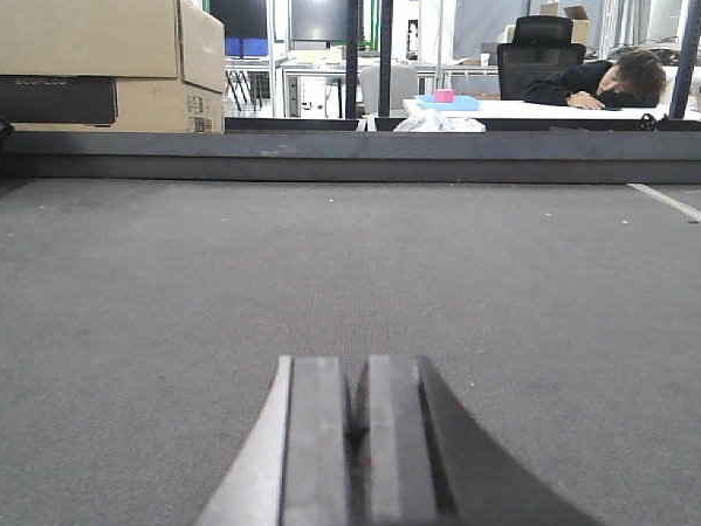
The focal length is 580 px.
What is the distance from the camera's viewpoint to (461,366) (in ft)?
1.394

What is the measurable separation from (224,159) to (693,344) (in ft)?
2.295

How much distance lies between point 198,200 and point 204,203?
18 mm

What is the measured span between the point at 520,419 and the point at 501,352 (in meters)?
0.081

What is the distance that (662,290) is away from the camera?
549mm

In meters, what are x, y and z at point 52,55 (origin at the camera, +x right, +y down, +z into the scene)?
(-0.460, -0.321, 0.893)

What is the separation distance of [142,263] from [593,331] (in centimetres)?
43.8

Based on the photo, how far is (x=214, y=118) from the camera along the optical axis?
106.1cm

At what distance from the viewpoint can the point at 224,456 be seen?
33.4cm

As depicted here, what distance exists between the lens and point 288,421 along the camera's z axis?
0.309ft

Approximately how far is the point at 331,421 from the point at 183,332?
399mm

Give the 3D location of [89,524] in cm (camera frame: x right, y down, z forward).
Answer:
(-12.7, 12.7, 29.0)

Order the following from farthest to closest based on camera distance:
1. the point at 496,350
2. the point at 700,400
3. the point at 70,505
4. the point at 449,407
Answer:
the point at 496,350
the point at 700,400
the point at 70,505
the point at 449,407

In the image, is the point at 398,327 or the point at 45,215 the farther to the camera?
the point at 45,215

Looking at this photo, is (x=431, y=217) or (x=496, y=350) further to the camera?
(x=431, y=217)

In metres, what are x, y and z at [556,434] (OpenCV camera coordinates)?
(0.124, 0.103, 0.356)

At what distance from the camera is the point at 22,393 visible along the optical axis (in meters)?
0.392

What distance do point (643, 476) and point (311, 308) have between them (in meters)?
0.279

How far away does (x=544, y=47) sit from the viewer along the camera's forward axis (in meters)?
2.748

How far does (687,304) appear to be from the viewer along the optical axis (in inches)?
20.46

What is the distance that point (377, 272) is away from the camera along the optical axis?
0.585 meters

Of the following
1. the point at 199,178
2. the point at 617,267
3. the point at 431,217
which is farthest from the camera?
the point at 199,178

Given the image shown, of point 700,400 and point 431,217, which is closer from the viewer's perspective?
point 700,400
